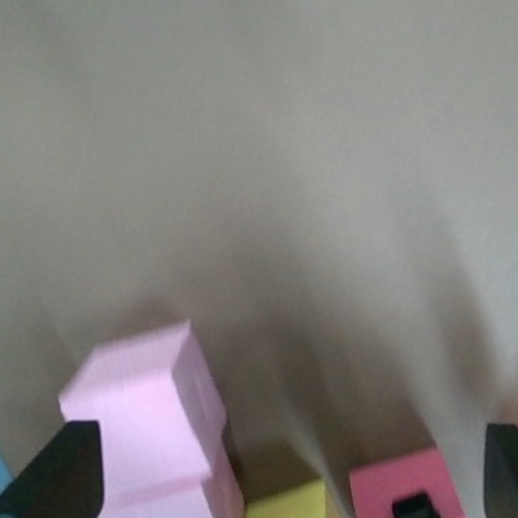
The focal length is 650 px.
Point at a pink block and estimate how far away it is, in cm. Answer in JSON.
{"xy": [148, 388], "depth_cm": 32.4}
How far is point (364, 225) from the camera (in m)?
0.37
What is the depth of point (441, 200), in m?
0.37
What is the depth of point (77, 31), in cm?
33.7
